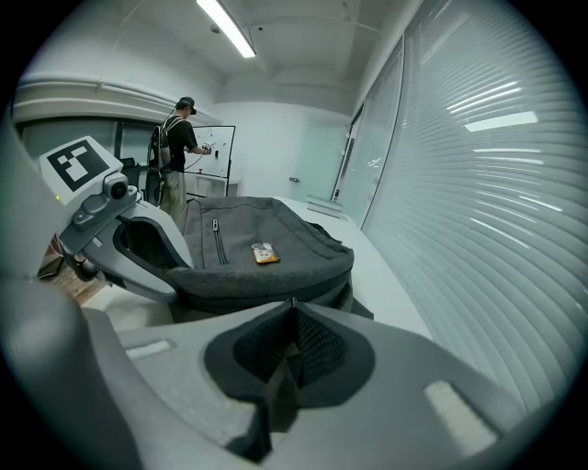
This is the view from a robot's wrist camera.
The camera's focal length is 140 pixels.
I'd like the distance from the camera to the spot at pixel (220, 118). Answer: I'd estimate 241.5 cm.
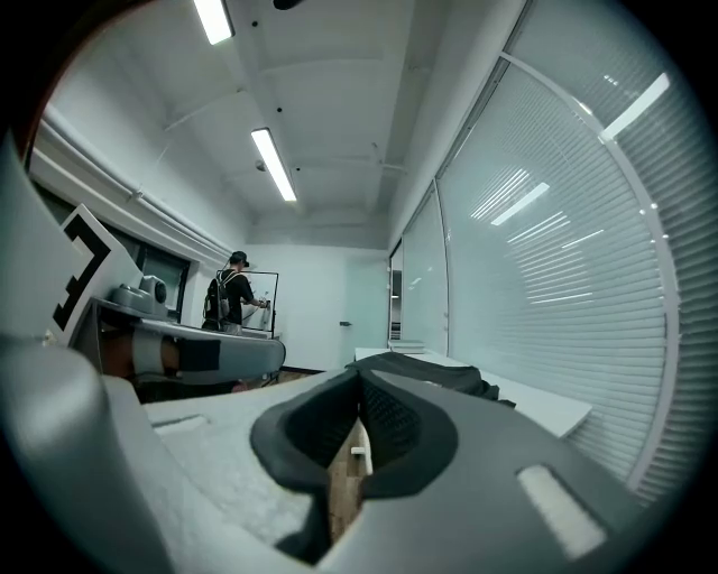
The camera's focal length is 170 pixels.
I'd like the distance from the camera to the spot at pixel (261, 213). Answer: I'd estimate 348.1 cm.
